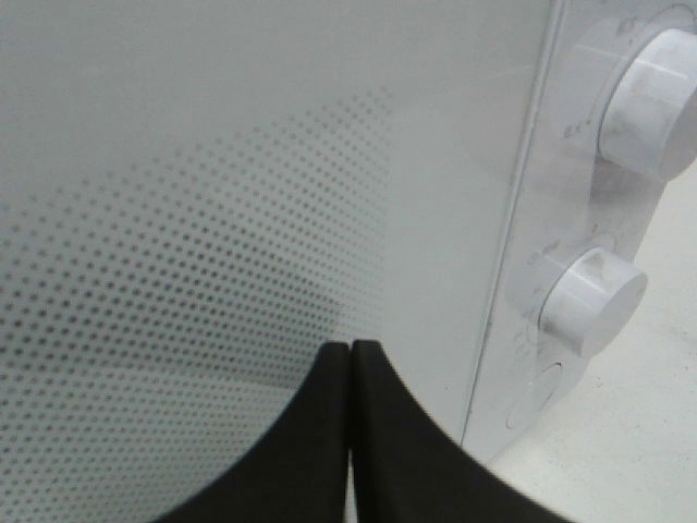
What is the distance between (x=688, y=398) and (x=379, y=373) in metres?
0.32

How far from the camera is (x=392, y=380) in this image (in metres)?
0.10

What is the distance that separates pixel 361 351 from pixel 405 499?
4.7cm

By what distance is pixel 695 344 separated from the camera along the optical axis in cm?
36.0

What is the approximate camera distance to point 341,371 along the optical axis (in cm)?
10.0

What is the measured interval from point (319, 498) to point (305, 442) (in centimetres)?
1.5

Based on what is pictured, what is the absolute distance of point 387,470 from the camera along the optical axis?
0.229 feet

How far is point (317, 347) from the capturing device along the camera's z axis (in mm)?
143

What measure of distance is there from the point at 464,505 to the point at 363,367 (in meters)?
0.04

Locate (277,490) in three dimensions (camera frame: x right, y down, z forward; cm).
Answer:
(-0.8, 3.0, 6.5)

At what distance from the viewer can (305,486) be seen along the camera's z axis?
0.07 m

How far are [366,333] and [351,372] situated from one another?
59mm

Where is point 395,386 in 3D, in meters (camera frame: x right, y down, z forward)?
(0.009, 0.026, 0.095)

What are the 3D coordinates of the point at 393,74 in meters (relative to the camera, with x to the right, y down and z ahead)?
(0.011, -0.038, 0.124)

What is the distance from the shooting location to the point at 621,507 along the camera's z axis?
0.959ft

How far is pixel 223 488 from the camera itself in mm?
66

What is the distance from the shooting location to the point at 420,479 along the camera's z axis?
67mm
